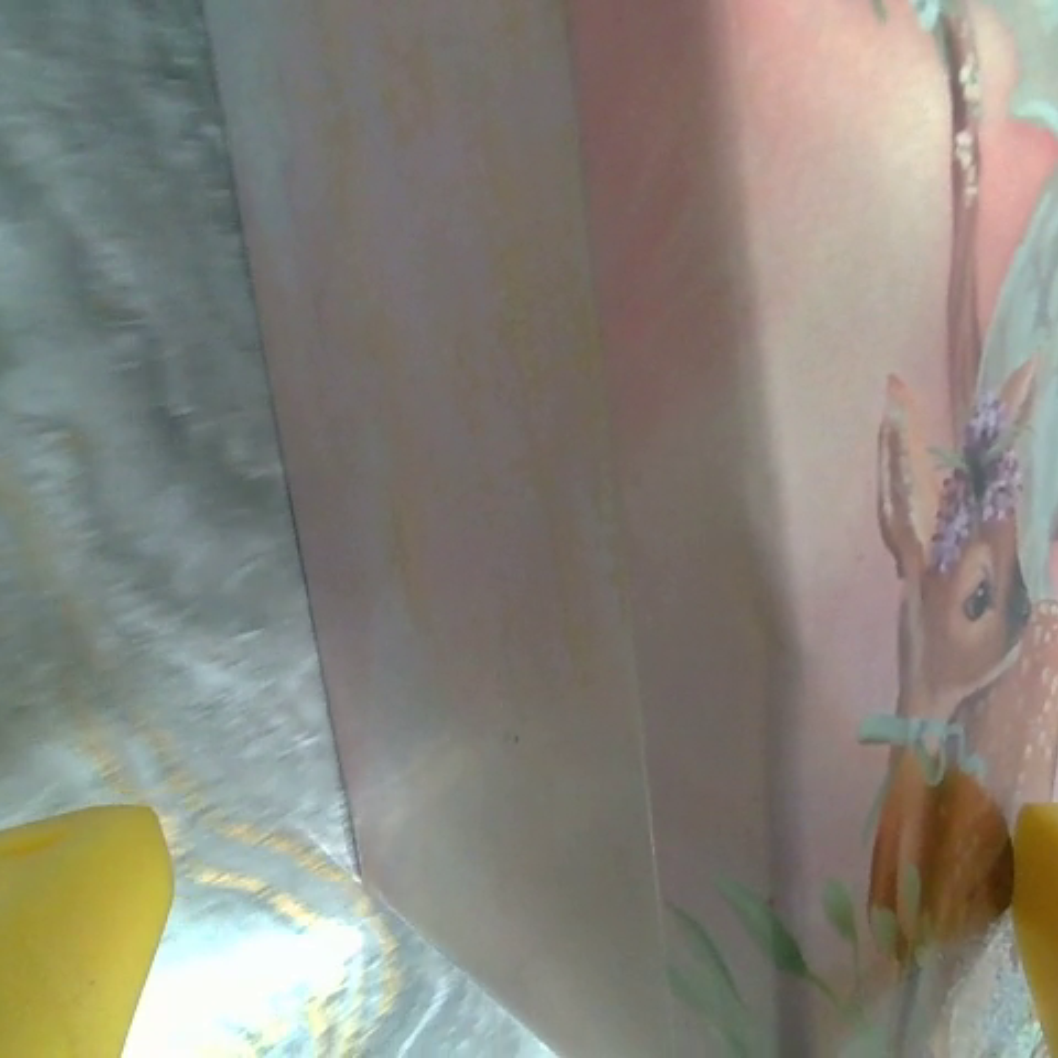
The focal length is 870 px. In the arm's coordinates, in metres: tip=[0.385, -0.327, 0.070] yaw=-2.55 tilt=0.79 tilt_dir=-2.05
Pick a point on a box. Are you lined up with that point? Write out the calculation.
Box: at (768, 406)
Going straight down, the gripper lands at: (578, 855)
Offset right in the picture ≈ -0.009 m (measured in the arm's xy plane; from this camera angle, the point appears right of the landing spot)
Offset up in the picture ≈ 0.047 m
Picture right, in the arm's axes = (cos(yaw), sin(yaw)) = (cos(-2.55), sin(-2.55)) = (-0.830, -0.558)
Picture up, in the arm's axes = (-sin(yaw), cos(yaw)) = (0.558, -0.830)
Move = offset right * picture right + offset up * picture up = -0.009 * (-0.830, -0.558) + 0.047 * (0.558, -0.830) = (0.034, -0.034) m
Goal = tip + move = (0.385, -0.327) + (0.034, -0.034) = (0.419, -0.361) m
Length of the move = sqrt(0.034^2 + (-0.034)^2) = 0.048 m
Lined up (within 0.02 m)? 0.048 >= 0.02, so no
